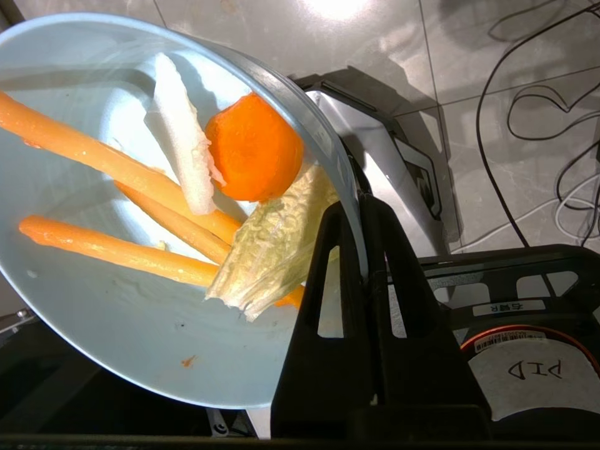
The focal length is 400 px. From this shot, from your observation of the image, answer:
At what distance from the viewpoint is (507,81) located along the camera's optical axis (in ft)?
2.979

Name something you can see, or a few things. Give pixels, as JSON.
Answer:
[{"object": "pale cabbage leaf", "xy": [274, 249]}, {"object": "carrot round", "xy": [254, 147]}, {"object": "scraps", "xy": [112, 163]}]

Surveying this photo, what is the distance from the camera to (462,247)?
1163 mm

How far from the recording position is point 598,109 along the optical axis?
2.921ft

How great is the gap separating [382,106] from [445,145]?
0.633 feet

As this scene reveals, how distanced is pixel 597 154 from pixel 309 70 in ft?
2.445

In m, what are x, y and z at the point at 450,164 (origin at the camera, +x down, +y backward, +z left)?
(-0.160, -1.042, -0.403)

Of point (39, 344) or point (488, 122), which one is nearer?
point (39, 344)

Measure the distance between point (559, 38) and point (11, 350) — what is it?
1087 mm

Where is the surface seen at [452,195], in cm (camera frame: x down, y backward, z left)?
(-8.1, -108.8, -42.6)

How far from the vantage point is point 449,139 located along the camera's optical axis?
39.75 inches

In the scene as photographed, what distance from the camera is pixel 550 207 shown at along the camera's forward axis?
3.419 ft

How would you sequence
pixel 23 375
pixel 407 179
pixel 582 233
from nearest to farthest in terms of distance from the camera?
pixel 23 375
pixel 407 179
pixel 582 233

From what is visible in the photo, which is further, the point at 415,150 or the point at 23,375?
the point at 415,150

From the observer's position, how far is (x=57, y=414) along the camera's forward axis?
0.264m

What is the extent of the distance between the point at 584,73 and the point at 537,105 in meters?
0.113

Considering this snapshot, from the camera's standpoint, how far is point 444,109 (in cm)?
97.5

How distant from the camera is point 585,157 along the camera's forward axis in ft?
3.126
